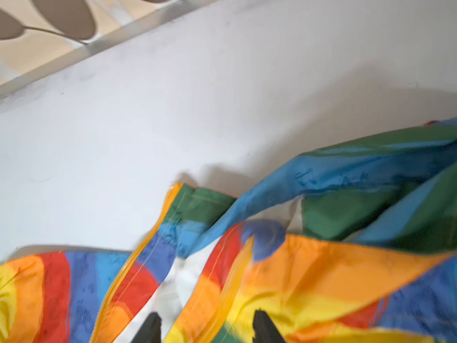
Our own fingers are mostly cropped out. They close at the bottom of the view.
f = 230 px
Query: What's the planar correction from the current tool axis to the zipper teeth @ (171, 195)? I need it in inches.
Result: Left by 1.3 in, down by 1.0 in
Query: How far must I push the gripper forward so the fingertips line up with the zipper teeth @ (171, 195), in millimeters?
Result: 157 mm
